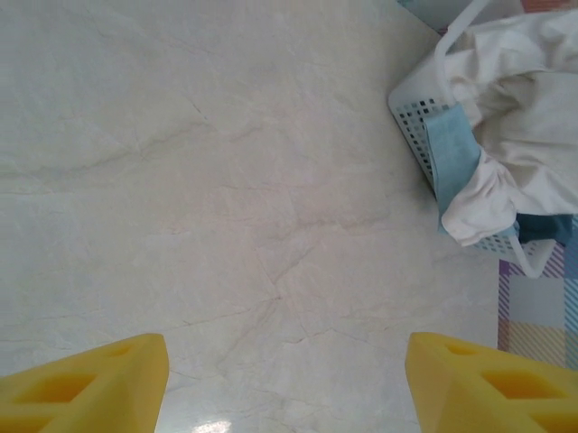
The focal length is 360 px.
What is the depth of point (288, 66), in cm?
38.7
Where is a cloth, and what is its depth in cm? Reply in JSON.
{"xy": [512, 68], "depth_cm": 43.3}
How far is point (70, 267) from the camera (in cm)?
25.9
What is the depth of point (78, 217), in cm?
26.4
